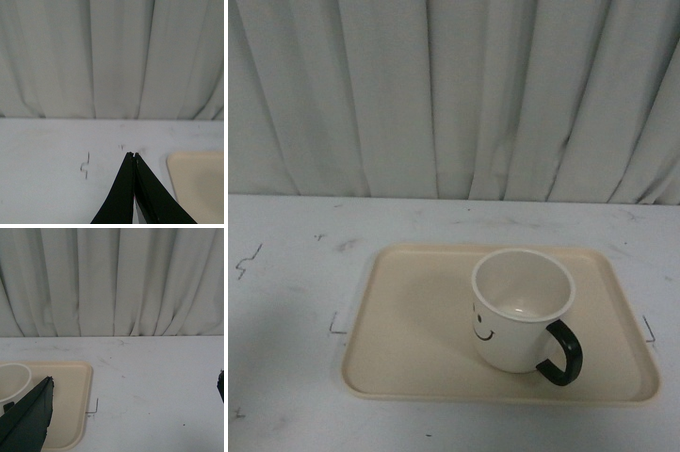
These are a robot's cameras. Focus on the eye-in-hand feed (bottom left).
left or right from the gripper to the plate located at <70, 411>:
Left
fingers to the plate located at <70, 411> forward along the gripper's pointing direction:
18.4 cm
